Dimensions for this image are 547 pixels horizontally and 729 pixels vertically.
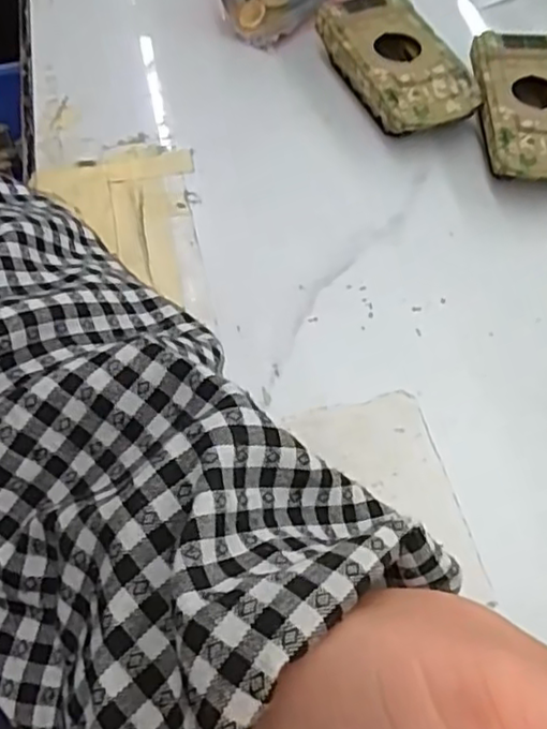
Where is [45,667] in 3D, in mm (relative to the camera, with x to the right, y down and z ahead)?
(-57, 77, 173)

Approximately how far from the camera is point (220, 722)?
0.118 meters

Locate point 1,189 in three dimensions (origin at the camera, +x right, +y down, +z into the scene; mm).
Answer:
(-102, -65, 274)

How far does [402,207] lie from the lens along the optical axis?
0.335m

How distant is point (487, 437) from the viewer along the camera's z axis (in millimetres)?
270

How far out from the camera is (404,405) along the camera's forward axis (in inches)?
10.89

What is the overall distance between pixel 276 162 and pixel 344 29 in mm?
78

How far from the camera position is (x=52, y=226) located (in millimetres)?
258

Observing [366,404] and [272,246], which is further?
[272,246]

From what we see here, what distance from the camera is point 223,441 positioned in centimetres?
15.5

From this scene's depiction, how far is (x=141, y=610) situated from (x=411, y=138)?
0.288 meters

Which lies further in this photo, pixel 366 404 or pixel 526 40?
pixel 526 40

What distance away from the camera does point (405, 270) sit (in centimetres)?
31.4

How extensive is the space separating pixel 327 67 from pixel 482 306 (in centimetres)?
17.5

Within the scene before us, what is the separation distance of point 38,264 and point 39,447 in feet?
0.283

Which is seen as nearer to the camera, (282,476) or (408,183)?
(282,476)

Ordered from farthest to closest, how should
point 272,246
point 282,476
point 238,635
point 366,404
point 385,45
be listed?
point 385,45
point 272,246
point 366,404
point 282,476
point 238,635

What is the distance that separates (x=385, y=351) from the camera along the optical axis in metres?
0.291

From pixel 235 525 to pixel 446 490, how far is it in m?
0.129

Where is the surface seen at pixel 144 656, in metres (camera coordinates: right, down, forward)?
(-0.026, 0.059, 0.138)

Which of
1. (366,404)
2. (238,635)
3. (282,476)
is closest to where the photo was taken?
(238,635)

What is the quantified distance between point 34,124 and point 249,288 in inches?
5.99

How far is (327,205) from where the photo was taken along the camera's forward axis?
1.095 feet
